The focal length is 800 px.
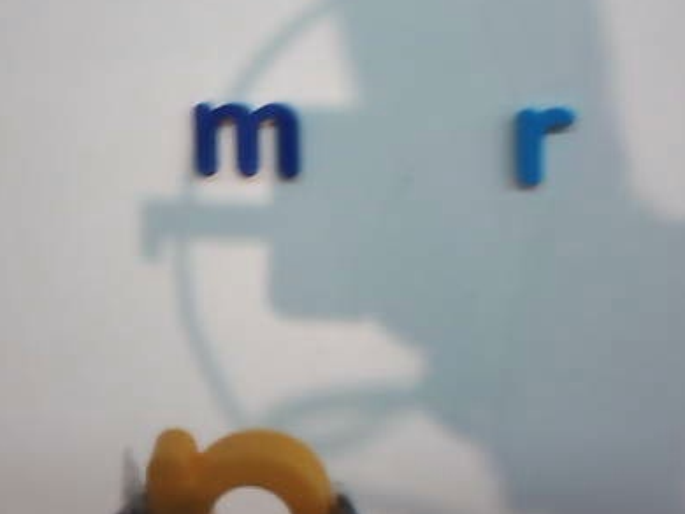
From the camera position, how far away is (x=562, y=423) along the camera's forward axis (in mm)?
259

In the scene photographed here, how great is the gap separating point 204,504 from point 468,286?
163 millimetres

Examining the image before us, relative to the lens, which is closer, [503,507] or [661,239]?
[661,239]

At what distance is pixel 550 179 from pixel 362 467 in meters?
0.111

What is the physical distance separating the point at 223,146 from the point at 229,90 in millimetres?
18

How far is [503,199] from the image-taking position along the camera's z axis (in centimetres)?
24.6

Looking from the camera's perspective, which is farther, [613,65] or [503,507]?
[503,507]

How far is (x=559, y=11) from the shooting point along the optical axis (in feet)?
0.763

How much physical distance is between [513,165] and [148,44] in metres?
0.120

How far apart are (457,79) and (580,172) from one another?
1.82 inches

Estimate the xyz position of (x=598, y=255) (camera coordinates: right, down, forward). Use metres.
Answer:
(0.078, -0.001, 0.247)

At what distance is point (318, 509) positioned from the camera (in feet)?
0.334

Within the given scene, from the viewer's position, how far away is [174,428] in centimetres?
27.2

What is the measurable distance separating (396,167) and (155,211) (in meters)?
0.079

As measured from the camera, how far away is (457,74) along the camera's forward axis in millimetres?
239

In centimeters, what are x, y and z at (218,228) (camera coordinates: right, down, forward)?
(-4.0, -0.9, 25.6)

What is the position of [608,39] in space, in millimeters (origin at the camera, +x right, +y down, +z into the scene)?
(78, -64, 233)

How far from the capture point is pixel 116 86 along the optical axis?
24.9 cm

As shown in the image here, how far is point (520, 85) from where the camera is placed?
0.238 meters

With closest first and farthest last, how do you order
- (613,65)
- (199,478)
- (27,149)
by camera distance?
(199,478), (613,65), (27,149)

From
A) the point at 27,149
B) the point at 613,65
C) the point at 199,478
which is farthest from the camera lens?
the point at 27,149

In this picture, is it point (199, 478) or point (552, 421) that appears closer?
point (199, 478)

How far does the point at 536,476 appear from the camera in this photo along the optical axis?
0.264 metres
